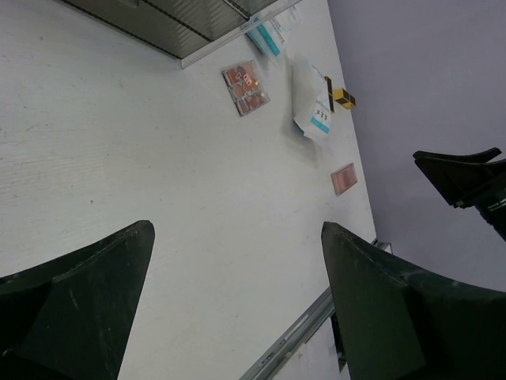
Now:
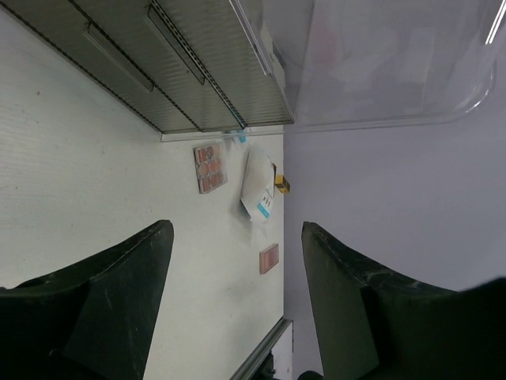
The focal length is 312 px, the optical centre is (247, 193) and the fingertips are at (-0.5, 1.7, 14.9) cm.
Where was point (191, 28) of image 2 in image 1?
out of view
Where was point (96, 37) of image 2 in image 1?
out of view
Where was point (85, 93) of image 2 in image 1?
[86, 31]
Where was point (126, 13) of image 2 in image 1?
out of view
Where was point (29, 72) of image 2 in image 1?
[26, 19]
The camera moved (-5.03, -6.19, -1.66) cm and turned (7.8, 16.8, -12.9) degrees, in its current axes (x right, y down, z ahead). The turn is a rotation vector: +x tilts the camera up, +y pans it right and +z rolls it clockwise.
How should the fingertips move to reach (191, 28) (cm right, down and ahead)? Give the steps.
Match in image 1: out of view, so can't triangulate
Depth by eye ≈ 19.6 cm
Right of the camera = (x − centre x) × depth / focal length = (191 − 247) × 19.6 / 312 = -3.5 cm
Down from the camera = (y − centre y) × depth / focal length = (28 − 193) × 19.6 / 312 = -10.4 cm
Offset = (right, down, depth) − fingertips = (-3.5, -10.4, 19.6) − (-0.5, 1.7, 14.9) = (-3.0, -12.1, 4.7) cm
Is that point where the fingertips would close? no
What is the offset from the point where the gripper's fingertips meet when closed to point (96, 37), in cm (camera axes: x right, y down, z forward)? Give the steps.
Match in image 1: out of view, so can't triangulate
Depth by eye ≈ 21.4 cm
Right of the camera ≈ -10.5 cm
Down from the camera ≈ -10.8 cm
Offset = (right, down, depth) − fingertips = (-10.5, -10.8, 21.4) − (-0.5, 1.7, 14.9) = (-10.0, -12.5, 6.5) cm
Is that point where the fingertips would close? no
